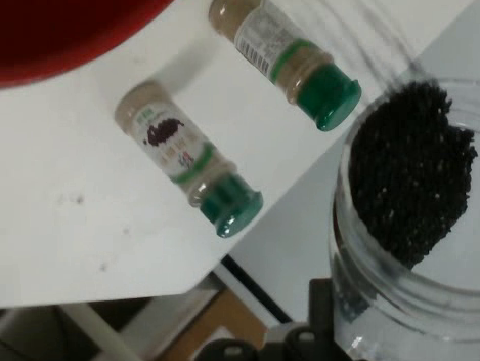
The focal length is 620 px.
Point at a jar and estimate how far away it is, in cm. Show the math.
Position in the image: (146, 114)
Opposite edges: (129, 93), (248, 224)
Span in the image = √((248 − 129)² + (224 − 93)²) = 177 px
Actual span ≈ 10.7 cm
Distance from the camera = focal length × actual span ÷ span in the image = 620 × 10.7 ÷ 177 = 37.5 cm
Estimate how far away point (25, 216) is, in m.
0.398
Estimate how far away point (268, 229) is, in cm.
112.3
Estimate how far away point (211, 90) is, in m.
0.457
